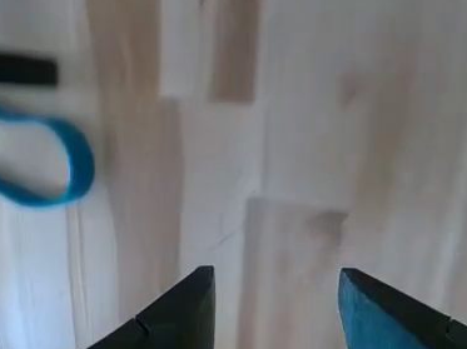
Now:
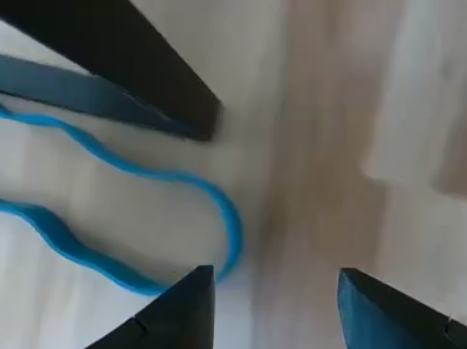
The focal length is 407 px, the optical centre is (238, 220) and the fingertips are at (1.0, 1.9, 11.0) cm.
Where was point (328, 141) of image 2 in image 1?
[131, 75]
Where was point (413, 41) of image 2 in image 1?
out of view
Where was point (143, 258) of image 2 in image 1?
[34, 182]
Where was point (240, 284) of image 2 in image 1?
[99, 194]
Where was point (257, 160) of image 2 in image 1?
[89, 97]
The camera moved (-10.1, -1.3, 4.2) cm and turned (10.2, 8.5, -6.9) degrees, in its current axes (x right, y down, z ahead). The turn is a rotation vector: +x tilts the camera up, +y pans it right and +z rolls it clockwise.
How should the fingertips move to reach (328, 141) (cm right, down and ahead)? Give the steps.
Match in image 1: (131, 75)
Lens distortion: small
Corrected for the turn = (131, 75) rotated by (-10.2, -8.5, 6.9) degrees = (85, 133)
Disparity in x = 85 - 328 = -243 px
Pixels from centre = 85 - 238 = -153 px
Depth = (focal length · move right - pixels from centre · move ahead) / disparity = (407 · (-10.1) - (-153) · 4.2) / (-243) = (-4110.7 - (-642.6)) / (-243) = -3468.1 / (-243) = 14.3 cm
Right of the camera = (x - centre x) · depth / focal length = (328 - 238) · 14.3 / 407 = 3.2 cm
Down from the camera = (y - centre y) · depth / focal length = (141 - 220) · 14.3 / 407 = -2.8 cm
From the fingertips = (right, down, depth) - fingertips = (3.2, -2.8, 14.3) - (1.0, 1.9, 11.0) = (2.2, -4.7, 3.3) cm
Would closing now pinch that exact spot? no
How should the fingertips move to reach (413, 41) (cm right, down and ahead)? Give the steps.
Match in image 1: out of view, so can't triangulate
Depth ≈ 13.5 cm
Right of the camera = (x - centre x) · depth / focal length = (413 - 238) · 13.5 / 407 = 5.8 cm
Down from the camera = (y - centre y) · depth / focal length = (41 - 220) · 13.5 / 407 = -5.9 cm
From the fingertips = (right, down, depth) - fingertips = (5.8, -5.9, 13.5) - (1.0, 1.9, 11.0) = (4.8, -7.8, 2.5) cm
Would closing now pinch that exact spot? no
